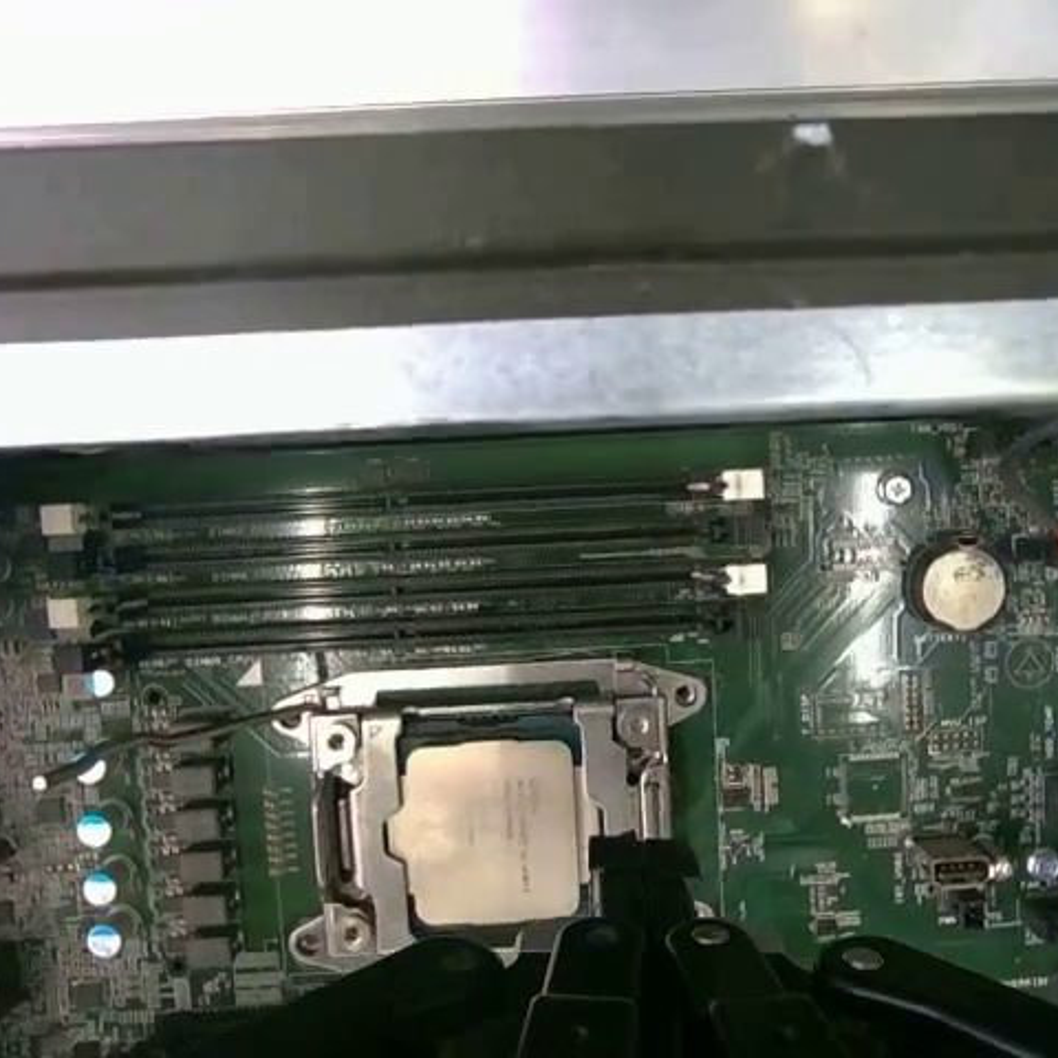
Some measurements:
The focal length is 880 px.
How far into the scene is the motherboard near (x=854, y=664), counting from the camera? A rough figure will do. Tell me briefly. The camera is 21 cm from the motherboard near (x=854, y=664).
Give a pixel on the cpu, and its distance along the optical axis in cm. (x=494, y=823), 20 cm
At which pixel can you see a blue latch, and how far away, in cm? I can't find the blue latch in this picture.
